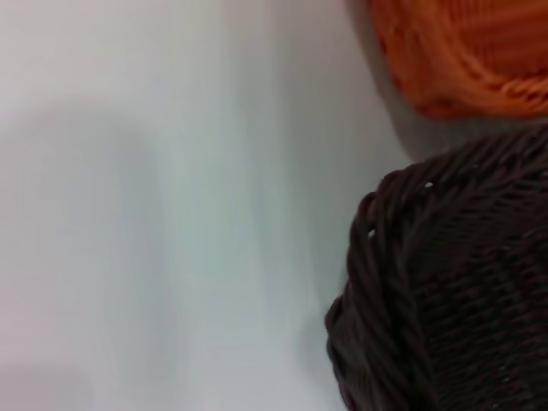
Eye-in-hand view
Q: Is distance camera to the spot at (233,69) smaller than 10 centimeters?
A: Nope
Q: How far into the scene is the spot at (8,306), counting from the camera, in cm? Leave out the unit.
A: 27.5
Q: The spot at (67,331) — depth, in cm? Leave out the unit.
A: 27.9
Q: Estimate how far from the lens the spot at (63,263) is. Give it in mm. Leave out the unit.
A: 279
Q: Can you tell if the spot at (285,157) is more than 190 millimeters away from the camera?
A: Yep
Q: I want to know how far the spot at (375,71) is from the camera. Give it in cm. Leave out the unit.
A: 32.5
